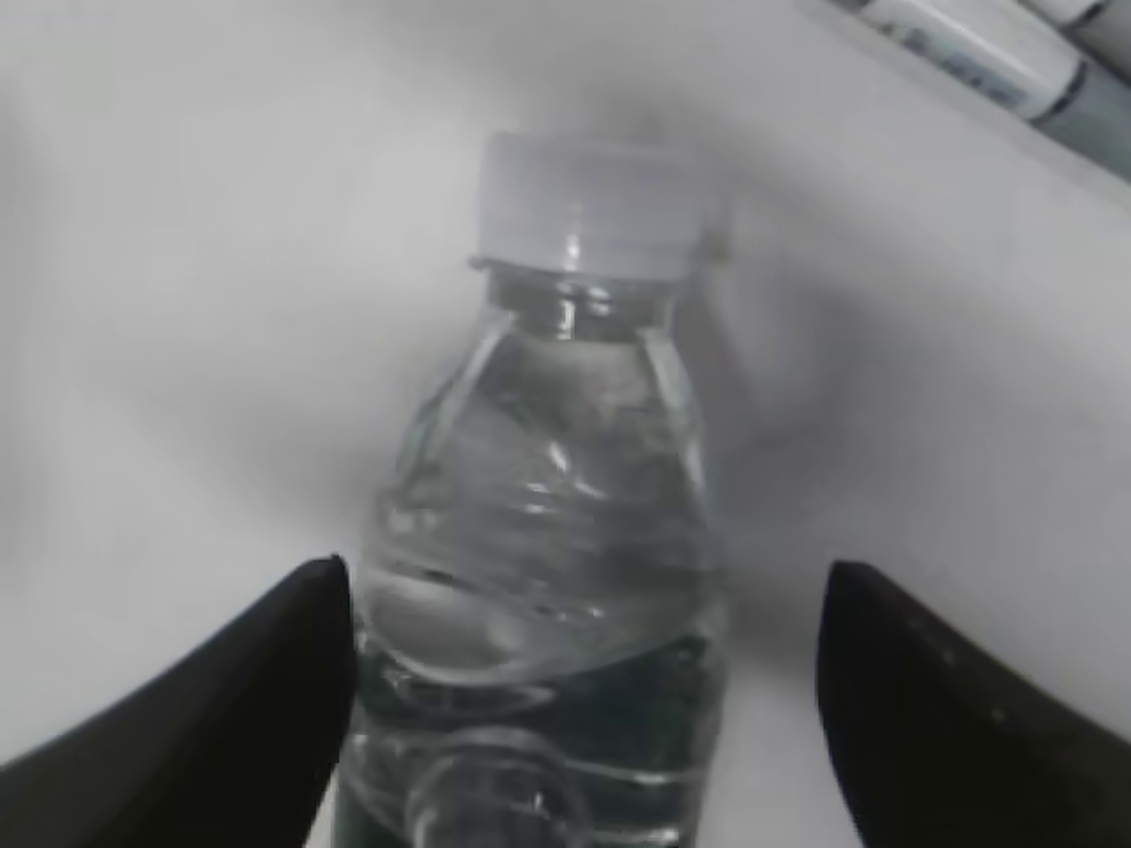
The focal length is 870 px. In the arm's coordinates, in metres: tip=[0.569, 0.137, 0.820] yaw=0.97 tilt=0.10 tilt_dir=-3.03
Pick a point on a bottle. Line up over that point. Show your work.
Bottle: at (550, 532)
Spot straight below the gripper: (591, 580)
Gap right in the picture ≈ -0.007 m
Gap up in the picture ≈ 0.007 m
Picture right, in the arm's axes = (cos(yaw), sin(yaw)) = (cos(0.97), sin(0.97)) = (0.565, 0.825)
Picture up, in the arm's axes = (-sin(yaw), cos(yaw)) = (-0.825, 0.565)
Move = gap right × picture right + gap up × picture up = -0.007 × (0.565, 0.825) + 0.007 × (-0.825, 0.565) = (-0.010, -0.002) m
Target = tip + move = (0.569, 0.137) + (-0.010, -0.002) = (0.559, 0.135) m
Distance to move = √((-0.010)² + (-0.002)²) = 0.010 m
Lined up to begin with (within 0.02 m)? 0.010 < 0.02, so yes
